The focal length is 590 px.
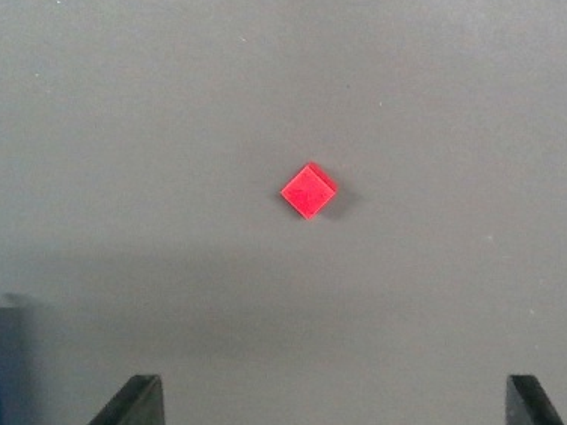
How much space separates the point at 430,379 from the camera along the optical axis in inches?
22.71

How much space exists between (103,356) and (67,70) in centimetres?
28.3

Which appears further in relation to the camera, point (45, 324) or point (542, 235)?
point (45, 324)

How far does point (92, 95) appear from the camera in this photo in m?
0.569

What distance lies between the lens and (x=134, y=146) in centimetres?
57.3

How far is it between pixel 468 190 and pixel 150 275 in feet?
1.049

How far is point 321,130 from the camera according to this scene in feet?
1.790

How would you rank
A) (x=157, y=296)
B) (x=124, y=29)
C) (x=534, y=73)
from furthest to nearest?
(x=157, y=296) → (x=124, y=29) → (x=534, y=73)

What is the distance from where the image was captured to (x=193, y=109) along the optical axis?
1.830ft

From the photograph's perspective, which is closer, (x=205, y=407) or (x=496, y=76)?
(x=496, y=76)

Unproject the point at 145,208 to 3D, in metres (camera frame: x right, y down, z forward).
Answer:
(-0.130, -0.004, 0.583)

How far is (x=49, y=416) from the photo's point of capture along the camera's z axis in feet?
2.101

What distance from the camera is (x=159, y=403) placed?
0.511ft

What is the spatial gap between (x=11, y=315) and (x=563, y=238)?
0.550 metres

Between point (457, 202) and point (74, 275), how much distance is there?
1.249 ft

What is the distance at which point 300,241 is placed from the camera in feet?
1.866

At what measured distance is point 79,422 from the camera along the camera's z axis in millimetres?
637

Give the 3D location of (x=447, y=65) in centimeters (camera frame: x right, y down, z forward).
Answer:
(15.0, -13.5, 51.7)

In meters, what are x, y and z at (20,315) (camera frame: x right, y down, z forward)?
(-0.259, 0.102, 0.622)

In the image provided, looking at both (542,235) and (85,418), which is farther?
(85,418)

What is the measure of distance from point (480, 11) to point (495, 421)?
1.323 ft

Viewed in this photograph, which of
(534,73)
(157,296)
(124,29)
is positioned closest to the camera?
(534,73)

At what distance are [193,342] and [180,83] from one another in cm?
25.5
